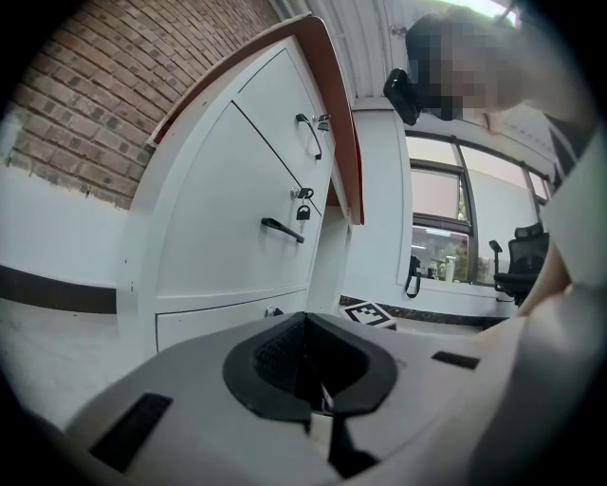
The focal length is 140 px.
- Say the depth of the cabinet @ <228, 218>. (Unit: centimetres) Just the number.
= 12.3
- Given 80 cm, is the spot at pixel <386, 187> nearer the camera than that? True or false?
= false
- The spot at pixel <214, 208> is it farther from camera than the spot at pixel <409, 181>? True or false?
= false
